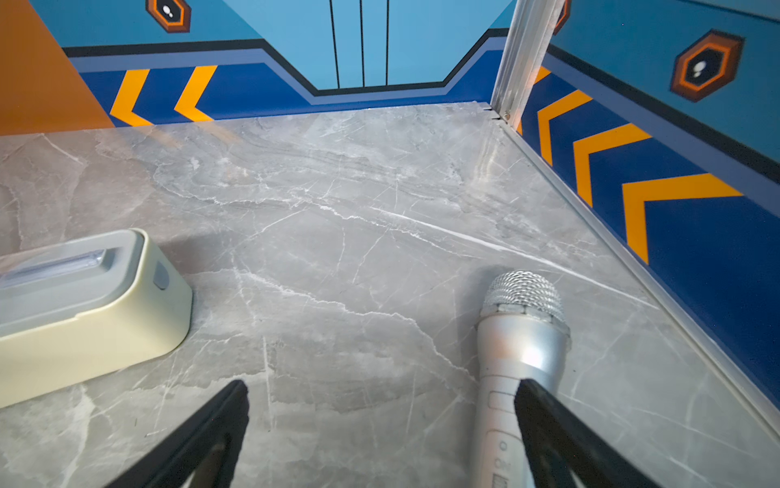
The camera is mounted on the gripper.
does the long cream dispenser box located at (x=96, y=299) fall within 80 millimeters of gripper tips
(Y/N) N
